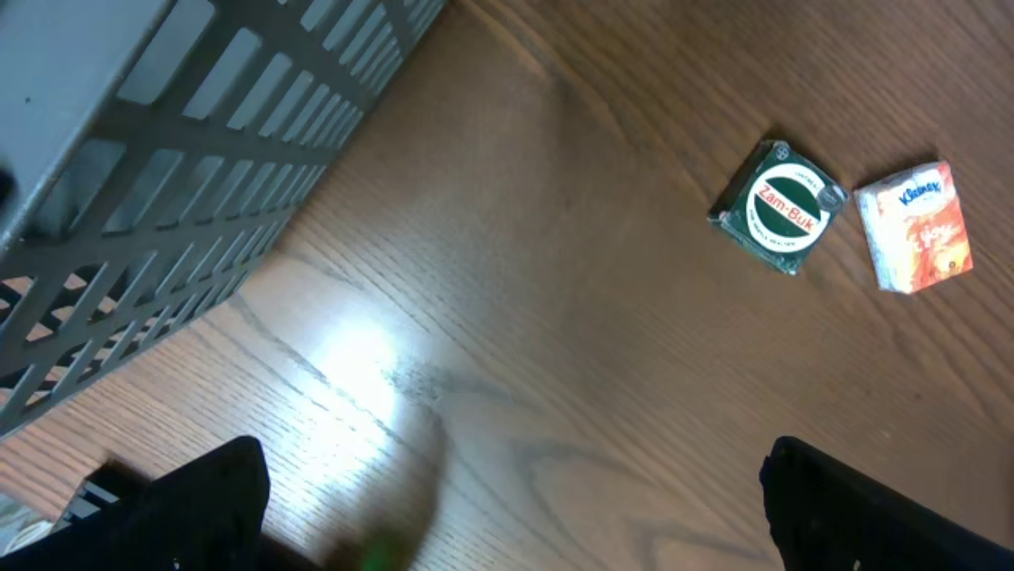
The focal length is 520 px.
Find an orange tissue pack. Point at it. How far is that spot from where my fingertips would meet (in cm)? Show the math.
Where the fingertips would meet: at (505, 469), depth ≈ 9.5 cm
Orange tissue pack: at (918, 226), depth ≈ 32.3 cm
Forward = object depth − fingertip depth = 32.3 − 9.5 = 22.8 cm
Right of the fingertips ≈ 26.0 cm
Down from the fingertips ≈ -7.2 cm
Distance = √(forward² + right² + down²) = √(22.8² + 26.0² + (-7.2)²) = 35.3 cm
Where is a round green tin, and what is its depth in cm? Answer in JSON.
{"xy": [777, 208], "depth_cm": 32.6}
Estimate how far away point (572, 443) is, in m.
0.37
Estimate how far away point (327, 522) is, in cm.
37.0
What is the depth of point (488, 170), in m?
0.34
